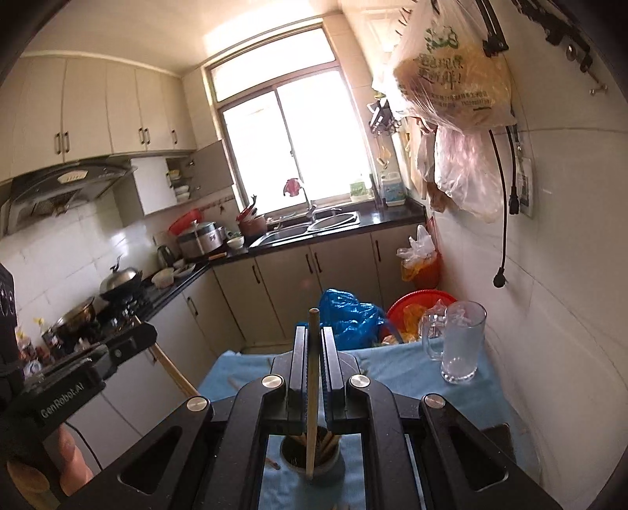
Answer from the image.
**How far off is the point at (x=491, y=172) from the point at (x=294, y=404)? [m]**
about 0.596 metres

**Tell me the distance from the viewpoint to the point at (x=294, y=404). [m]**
about 0.070 metres

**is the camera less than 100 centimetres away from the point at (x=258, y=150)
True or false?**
false

